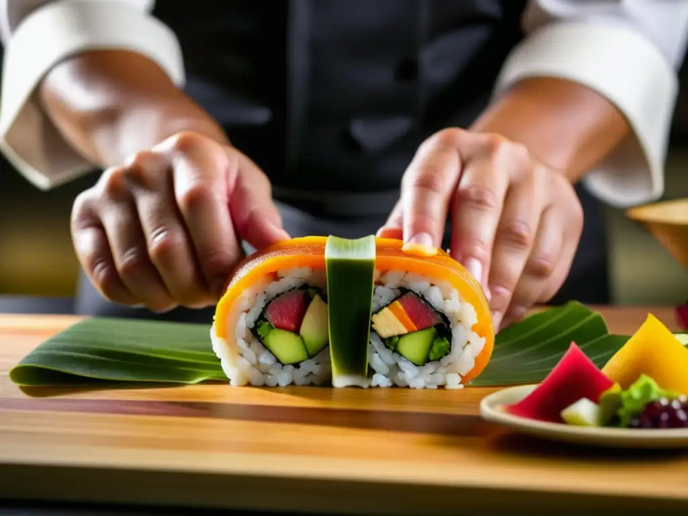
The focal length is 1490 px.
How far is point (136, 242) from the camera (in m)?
0.740
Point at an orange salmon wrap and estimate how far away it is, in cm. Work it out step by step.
Location: (394, 309)
Opposite edges: (215, 315), (491, 321)
Span in pixels = √((491 − 215)² + (321 − 315)²) = 276 px
True span ≈ 12.5 cm
Distance = focal length × true span ÷ span in pixels = 1490 × 12.5 ÷ 276 = 67.5 cm
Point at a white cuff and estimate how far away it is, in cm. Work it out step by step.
Location: (621, 85)
Opposite edges: (562, 22), (663, 191)
Span in pixels = √((663 − 562)² + (191 − 22)²) = 197 px
True span ≈ 11.7 cm
Distance = focal length × true span ÷ span in pixels = 1490 × 11.7 ÷ 197 = 88.5 cm
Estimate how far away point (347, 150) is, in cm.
92.9
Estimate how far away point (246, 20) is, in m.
0.931
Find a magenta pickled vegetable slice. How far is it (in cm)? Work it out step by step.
Location: (564, 388)
Opposite edges: (515, 414), (596, 367)
Span in pixels = √((596 − 515)² + (414 − 367)²) = 94 px
True span ≈ 3.8 cm
Distance = focal length × true span ÷ span in pixels = 1490 × 3.8 ÷ 94 = 60.2 cm
